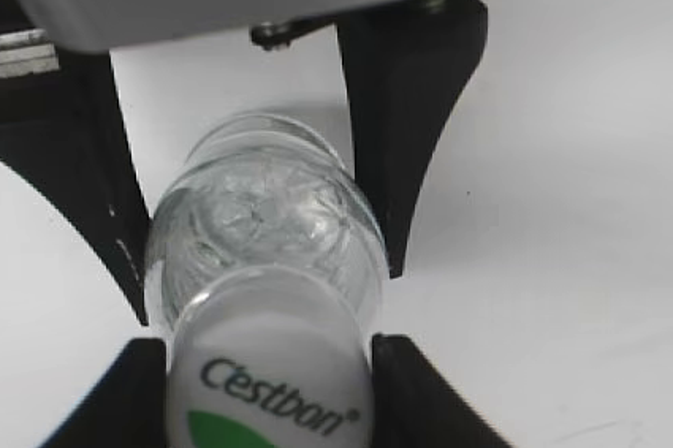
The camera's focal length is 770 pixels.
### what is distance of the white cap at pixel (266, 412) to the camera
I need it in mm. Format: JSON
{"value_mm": 108}

